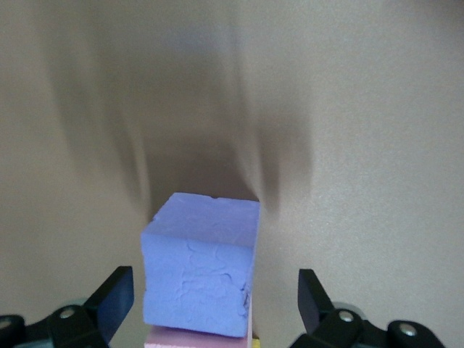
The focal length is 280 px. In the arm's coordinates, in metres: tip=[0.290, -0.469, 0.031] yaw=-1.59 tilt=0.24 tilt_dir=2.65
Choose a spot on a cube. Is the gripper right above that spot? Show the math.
Cube: pixel (201, 274)
Where the gripper would land: (216, 283)
Error right in the picture ≈ -0.004 m
Error up in the picture ≈ 0.019 m
Picture right, in the arm's axes = (cos(yaw), sin(yaw)) = (cos(-1.59), sin(-1.59)) = (-0.019, -1.000)
Picture up, in the arm's axes = (-sin(yaw), cos(yaw)) = (1.000, -0.019)
Move = error right * picture right + error up * picture up = -0.004 * (-0.019, -1.000) + 0.019 * (1.000, -0.019) = (0.019, 0.004) m
New position = tip + move = (0.290, -0.469) + (0.019, 0.004) = (0.309, -0.465) m
Length of the move = sqrt(0.019^2 + 0.004^2) = 0.019 m
Lined up (within 0.02 m)? 0.019 < 0.02, so yes
